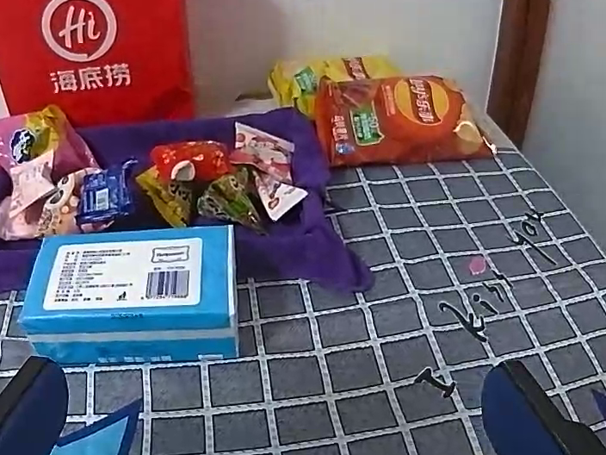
- the blue box at (104, 296) measured width (cm): 10
- farther target (the blue box at (104, 296), the cloth at (300, 246)): cloth
- dist the blue box at (104, 296) to the cloth at (300, 246) (cm): 16
